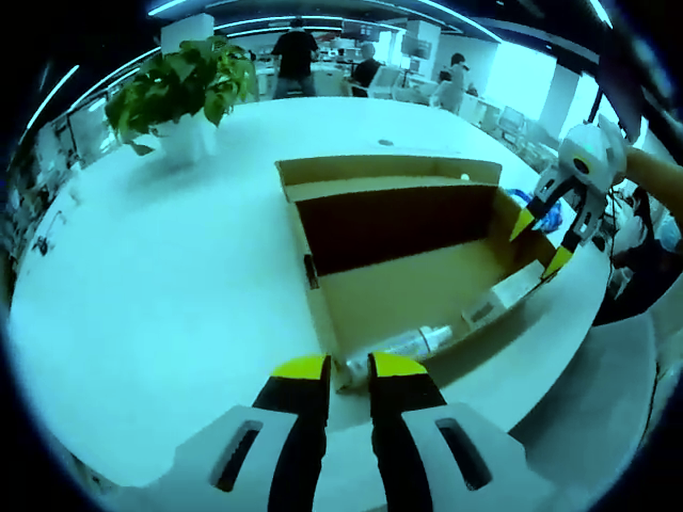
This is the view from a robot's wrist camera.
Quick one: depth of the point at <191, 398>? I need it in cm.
14.0 cm.

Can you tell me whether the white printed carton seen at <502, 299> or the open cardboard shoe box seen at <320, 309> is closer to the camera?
The open cardboard shoe box.

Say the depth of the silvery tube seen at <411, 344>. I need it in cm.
17.7 cm.

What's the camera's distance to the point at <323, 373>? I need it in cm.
9.0 cm.

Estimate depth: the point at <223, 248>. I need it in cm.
25.9 cm.

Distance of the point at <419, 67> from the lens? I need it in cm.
282.2 cm.

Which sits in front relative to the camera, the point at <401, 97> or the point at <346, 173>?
The point at <346, 173>.

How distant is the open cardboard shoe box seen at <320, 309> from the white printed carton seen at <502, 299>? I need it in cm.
16.7 cm.

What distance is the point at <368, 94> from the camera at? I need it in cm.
213.2 cm.

